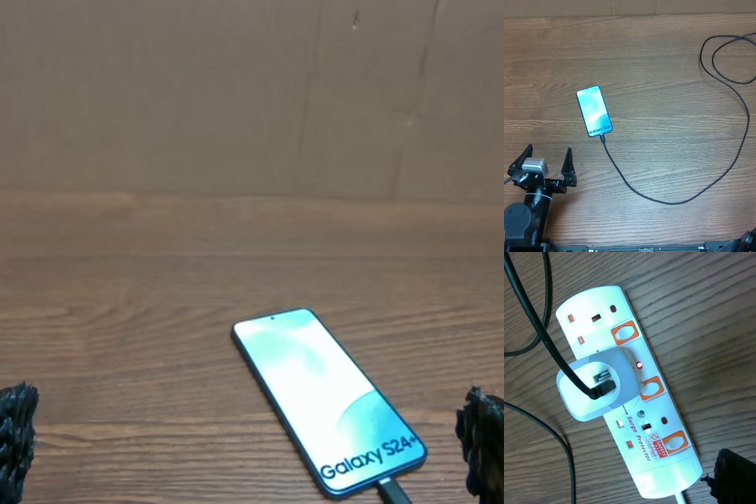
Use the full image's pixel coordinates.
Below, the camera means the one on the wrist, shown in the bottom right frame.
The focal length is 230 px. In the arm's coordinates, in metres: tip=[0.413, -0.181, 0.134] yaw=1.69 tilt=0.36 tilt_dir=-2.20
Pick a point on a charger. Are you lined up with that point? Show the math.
Charger: at (596, 383)
Going straight down, the gripper lands at: (640, 393)
Gap right in the picture ≈ -0.030 m
Gap up in the picture ≈ 0.015 m
Picture right, in the arm's axes = (cos(yaw), sin(yaw)) = (cos(1.69), sin(1.69)) = (-0.119, 0.993)
Picture up, in the arm's axes = (-sin(yaw), cos(yaw)) = (-0.993, -0.119)
Move = gap right · picture right + gap up · picture up = -0.030 · (-0.119, 0.993) + 0.015 · (-0.993, -0.119) = (-0.011, -0.032) m
Target = tip + move = (0.413, -0.181) + (-0.011, -0.032) = (0.402, -0.213) m
Distance to move = √((-0.011)² + (-0.032)²) = 0.034 m
Lined up (within 0.02 m)? 0.034 ≥ 0.02, so no
